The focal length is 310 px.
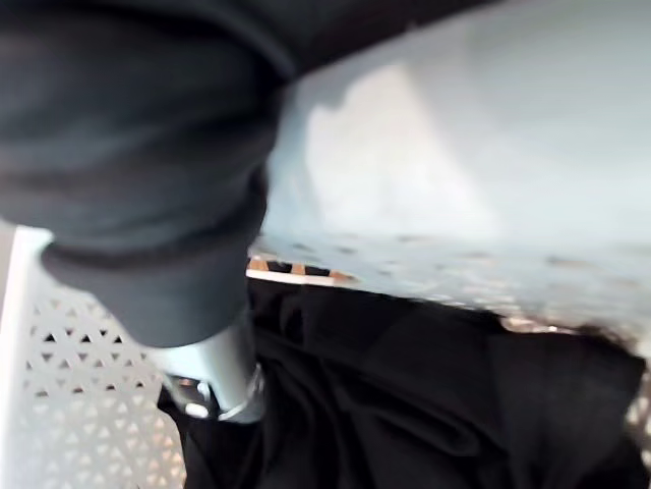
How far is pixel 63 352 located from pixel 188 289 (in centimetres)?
17.4

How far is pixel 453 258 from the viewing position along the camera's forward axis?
0.071m

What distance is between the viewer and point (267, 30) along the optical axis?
4.3 centimetres

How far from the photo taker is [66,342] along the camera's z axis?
17.8 cm

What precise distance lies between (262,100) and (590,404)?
17.9cm

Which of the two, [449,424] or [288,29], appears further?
[449,424]

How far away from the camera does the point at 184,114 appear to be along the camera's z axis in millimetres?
43

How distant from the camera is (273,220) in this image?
0.254 feet

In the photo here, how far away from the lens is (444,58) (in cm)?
4.5

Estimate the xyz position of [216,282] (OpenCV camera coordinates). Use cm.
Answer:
(-2.1, 0.5, 6.3)

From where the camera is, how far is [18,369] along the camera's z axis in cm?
16.2

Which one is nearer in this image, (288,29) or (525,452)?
(288,29)

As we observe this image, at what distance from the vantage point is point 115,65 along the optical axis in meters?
0.037

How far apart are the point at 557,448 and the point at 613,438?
0.075ft

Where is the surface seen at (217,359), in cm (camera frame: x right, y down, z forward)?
(-2.7, 2.8, 8.4)

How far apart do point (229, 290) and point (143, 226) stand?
0.077 ft

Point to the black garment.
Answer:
[407, 387]

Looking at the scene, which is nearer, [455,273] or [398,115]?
[398,115]
